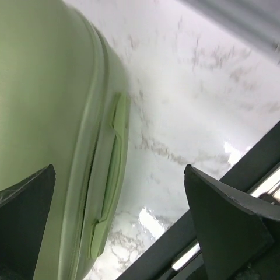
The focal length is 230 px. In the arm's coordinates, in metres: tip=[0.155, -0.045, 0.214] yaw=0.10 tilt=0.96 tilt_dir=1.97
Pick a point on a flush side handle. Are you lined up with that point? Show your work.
Flush side handle: pixel (110, 169)
Spot straight below the gripper: (173, 158)
Error right in the picture ≈ -0.078 m
Error up in the picture ≈ -0.013 m
Picture right, in the arm's axes = (cos(yaw), sin(yaw)) = (cos(0.10), sin(0.10)) = (0.995, 0.100)
Picture up, in the arm's axes = (-sin(yaw), cos(yaw)) = (-0.100, 0.995)
Move = error right * picture right + error up * picture up = -0.078 * (0.995, 0.100) + (-0.013) * (-0.100, 0.995) = (-0.076, -0.021) m
Target = tip + move = (0.155, -0.045) + (-0.076, -0.021) = (0.079, -0.066) m
Length of the move = sqrt((-0.076)^2 + (-0.021)^2) = 0.079 m
Lined up (within 0.02 m)? 0.079 >= 0.02, so no
